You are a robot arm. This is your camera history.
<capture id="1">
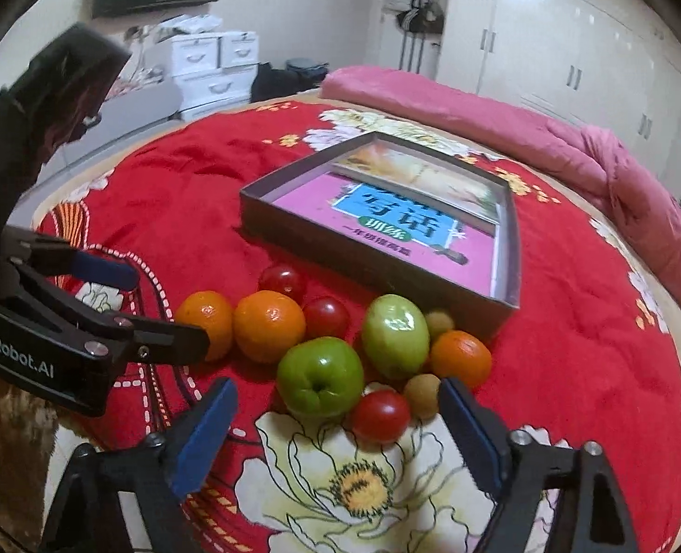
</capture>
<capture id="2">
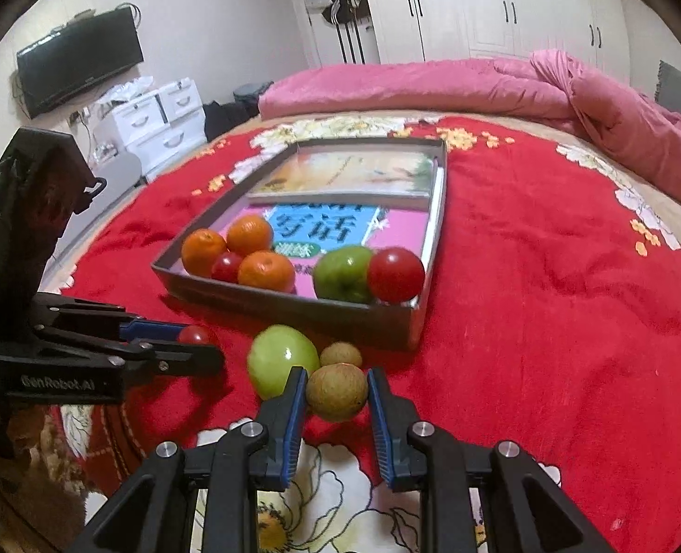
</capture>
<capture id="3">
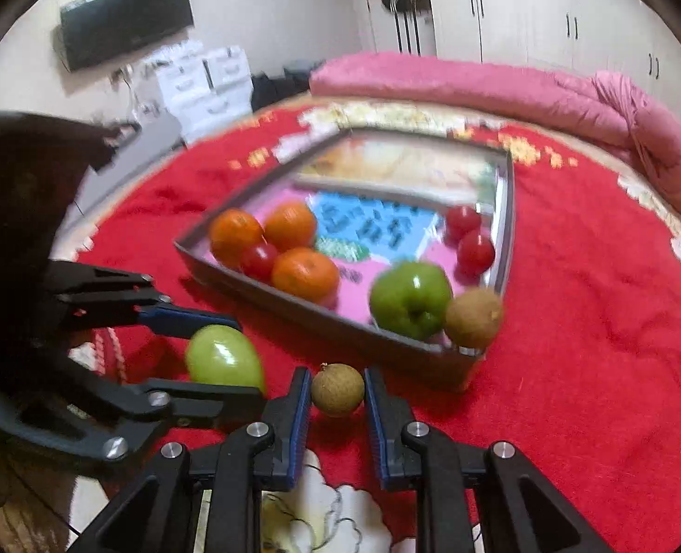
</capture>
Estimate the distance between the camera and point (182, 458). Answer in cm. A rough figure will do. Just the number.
6
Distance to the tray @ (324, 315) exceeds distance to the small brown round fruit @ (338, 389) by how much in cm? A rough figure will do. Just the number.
3
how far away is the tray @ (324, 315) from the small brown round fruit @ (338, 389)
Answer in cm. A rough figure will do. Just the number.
4
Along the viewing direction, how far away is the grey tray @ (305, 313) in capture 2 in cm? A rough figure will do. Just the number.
16
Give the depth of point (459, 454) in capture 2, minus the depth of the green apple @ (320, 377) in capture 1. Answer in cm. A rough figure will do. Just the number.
-6
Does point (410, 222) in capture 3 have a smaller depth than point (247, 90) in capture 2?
Yes
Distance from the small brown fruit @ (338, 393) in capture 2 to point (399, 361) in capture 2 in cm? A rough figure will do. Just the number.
6
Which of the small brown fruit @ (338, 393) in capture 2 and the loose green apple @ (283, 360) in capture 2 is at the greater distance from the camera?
loose green apple
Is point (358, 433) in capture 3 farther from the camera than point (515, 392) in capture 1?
No
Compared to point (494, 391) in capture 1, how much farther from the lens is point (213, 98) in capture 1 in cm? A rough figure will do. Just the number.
103
